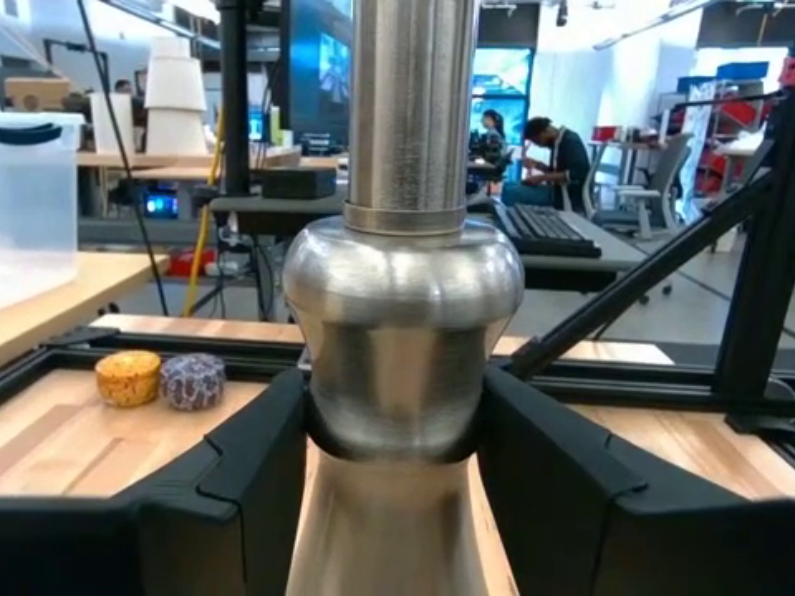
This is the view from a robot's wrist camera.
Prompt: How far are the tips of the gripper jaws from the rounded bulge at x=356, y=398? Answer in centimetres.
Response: About 2.3 centimetres

